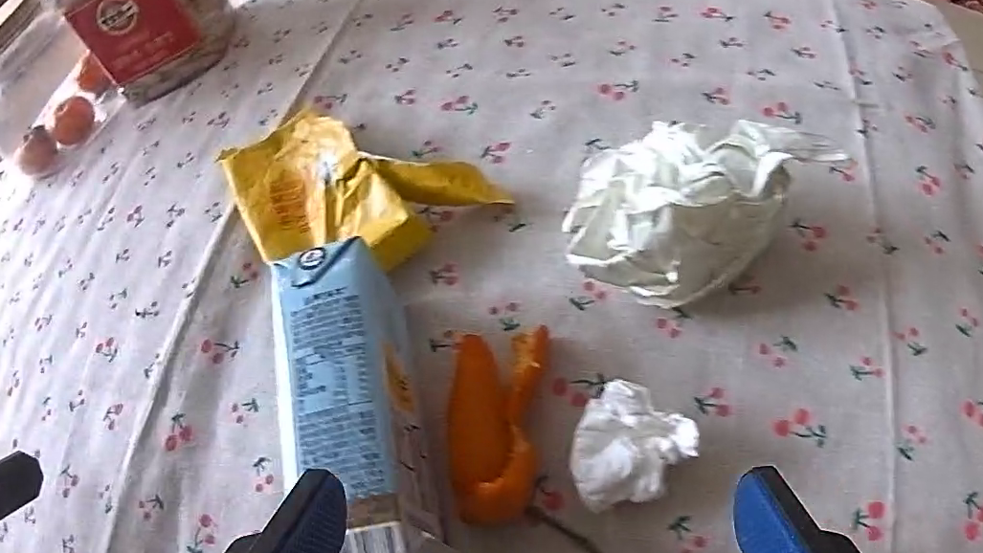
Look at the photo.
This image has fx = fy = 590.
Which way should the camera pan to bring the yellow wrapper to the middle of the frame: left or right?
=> Left
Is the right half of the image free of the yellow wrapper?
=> Yes
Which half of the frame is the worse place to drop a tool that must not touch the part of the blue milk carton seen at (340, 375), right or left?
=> Left
